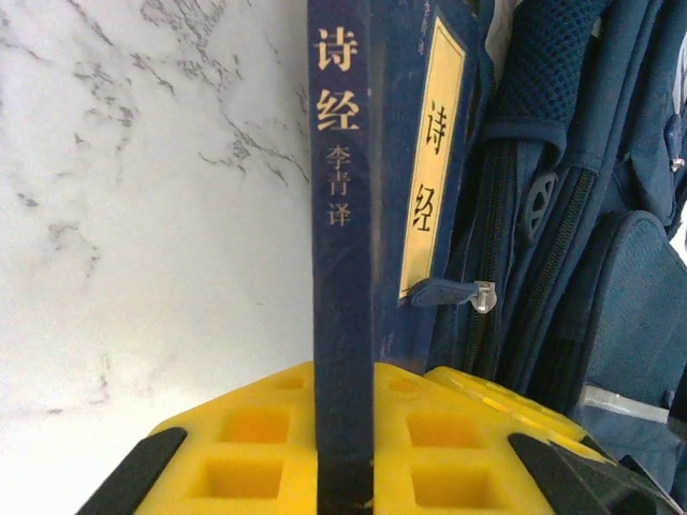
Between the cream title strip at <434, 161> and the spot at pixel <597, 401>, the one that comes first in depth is the cream title strip at <434, 161>.
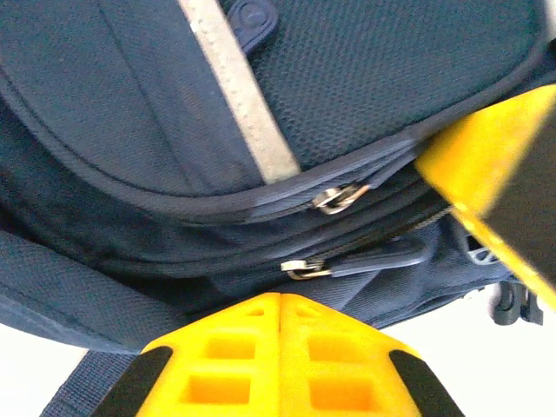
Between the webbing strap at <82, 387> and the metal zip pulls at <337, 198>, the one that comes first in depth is the metal zip pulls.
